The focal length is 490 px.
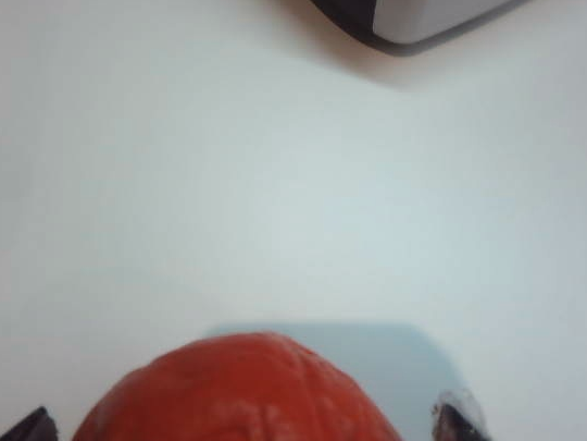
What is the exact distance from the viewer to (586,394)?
0.14 m

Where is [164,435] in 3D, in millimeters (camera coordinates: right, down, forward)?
(-21, 34, 79)

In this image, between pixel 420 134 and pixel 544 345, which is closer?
pixel 544 345

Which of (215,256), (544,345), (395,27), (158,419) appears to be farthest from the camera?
(395,27)

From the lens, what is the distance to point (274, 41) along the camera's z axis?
0.697 ft

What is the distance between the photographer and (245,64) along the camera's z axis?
0.681 feet

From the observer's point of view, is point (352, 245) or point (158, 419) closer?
point (158, 419)

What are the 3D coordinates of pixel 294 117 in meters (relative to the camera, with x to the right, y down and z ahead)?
(0.000, -0.040, 0.193)

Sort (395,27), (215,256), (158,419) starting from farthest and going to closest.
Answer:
(395,27) > (215,256) > (158,419)

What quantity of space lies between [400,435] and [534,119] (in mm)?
123

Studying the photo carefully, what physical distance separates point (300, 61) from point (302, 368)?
0.481 feet

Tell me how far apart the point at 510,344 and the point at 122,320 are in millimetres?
120

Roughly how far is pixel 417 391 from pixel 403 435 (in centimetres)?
1.3

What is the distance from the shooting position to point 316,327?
0.15 metres

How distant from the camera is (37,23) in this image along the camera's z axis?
0.23 meters

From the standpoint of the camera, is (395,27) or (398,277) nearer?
(398,277)

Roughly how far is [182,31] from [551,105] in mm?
155

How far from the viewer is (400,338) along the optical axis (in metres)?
0.15

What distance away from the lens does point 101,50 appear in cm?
21.7

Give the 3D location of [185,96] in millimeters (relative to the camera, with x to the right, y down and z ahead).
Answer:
(-44, -50, 202)

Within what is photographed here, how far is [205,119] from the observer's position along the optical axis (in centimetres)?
19.6

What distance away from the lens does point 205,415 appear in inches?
3.16

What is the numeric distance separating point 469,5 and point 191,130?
0.12 meters
